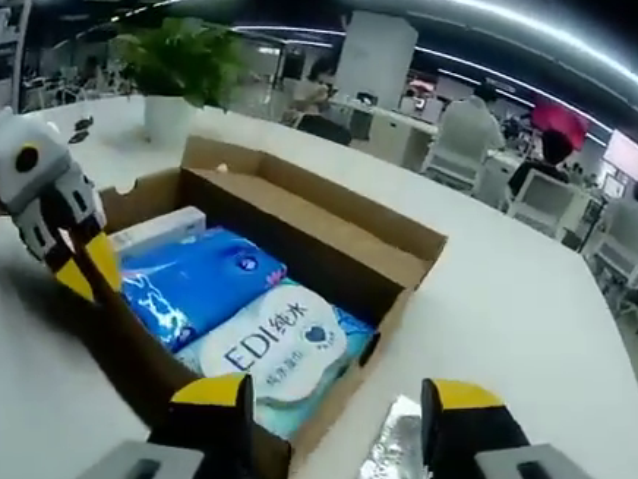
1. How far is point 370,462 from where the picture was taken?
[A] 11.7 inches [B] 4.2 inches [C] 19.7 inches [D] 7.0 inches
[D] 7.0 inches
2. Between point 95,233 and point 406,202, how far is it?
[A] 11.1 inches [B] 23.5 inches
[B] 23.5 inches
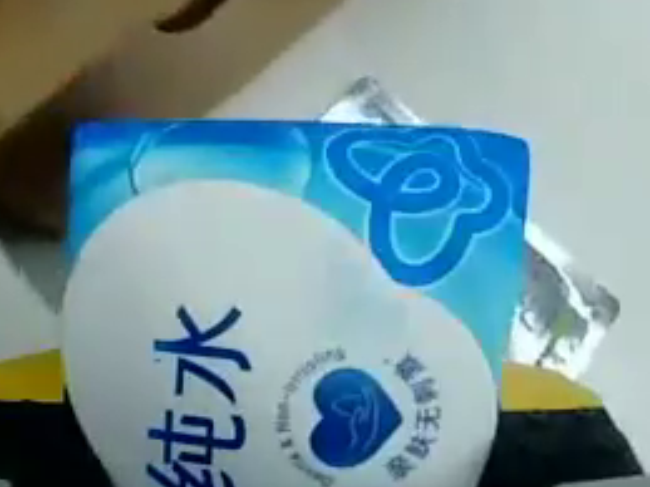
3. How far is point 23,360 from where the picture was taken?
[A] 6.9 inches [B] 3.6 inches
[B] 3.6 inches
4. Between point 227,214 and point 23,360, how far is it?
[A] 2.1 inches [B] 3.5 inches
[A] 2.1 inches
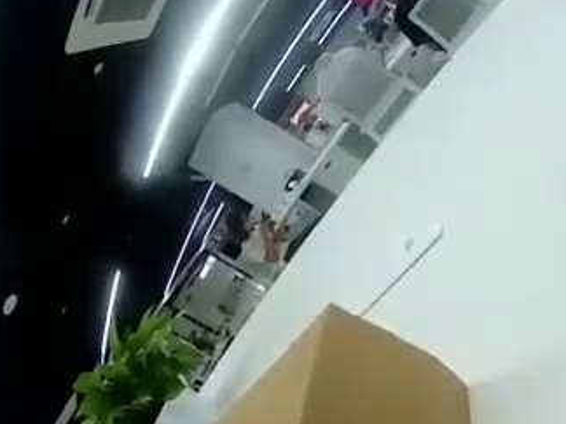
5. How far is point 131,178 from where the picture was taken?
[A] 232.9 inches [B] 99.6 inches [C] 152.3 inches
[C] 152.3 inches
6. Between point 290,241 and point 374,175, how far is it?
[A] 212.4 inches [B] 24.2 inches [C] 50.0 inches [D] 103.0 inches
[D] 103.0 inches
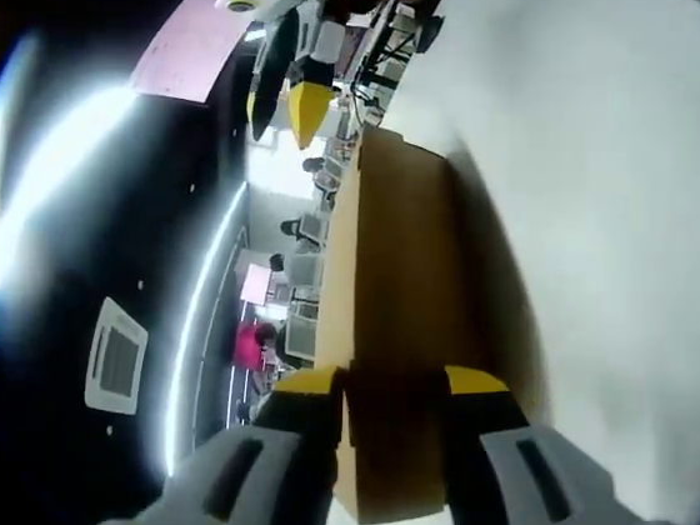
7. How far is point 493,194 from where the picture was taken?
[A] 6.6 inches [B] 9.3 inches
[A] 6.6 inches
8. Between point 465,370 and point 525,64, how far is it?
[A] 8.8 inches [B] 23.9 inches [C] 5.3 inches [D] 14.5 inches
[A] 8.8 inches
